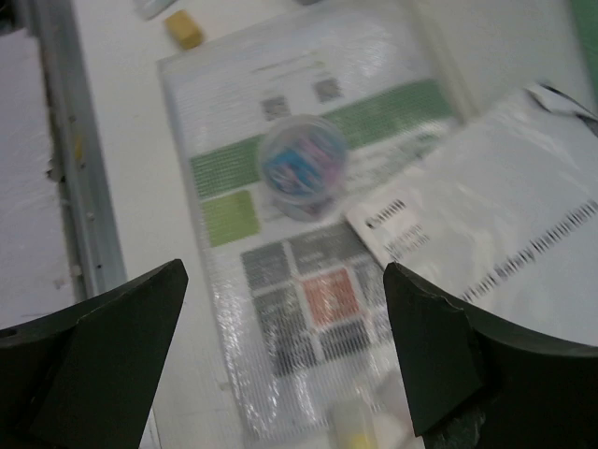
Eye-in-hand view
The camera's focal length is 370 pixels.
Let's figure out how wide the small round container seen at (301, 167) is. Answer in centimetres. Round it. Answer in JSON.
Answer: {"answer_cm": 7}
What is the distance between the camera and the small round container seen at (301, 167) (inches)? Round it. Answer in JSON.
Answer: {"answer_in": 11}
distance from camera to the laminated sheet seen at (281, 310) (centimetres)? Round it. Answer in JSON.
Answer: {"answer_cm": 26}
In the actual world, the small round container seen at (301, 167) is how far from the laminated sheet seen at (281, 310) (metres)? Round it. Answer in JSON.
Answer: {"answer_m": 0.11}
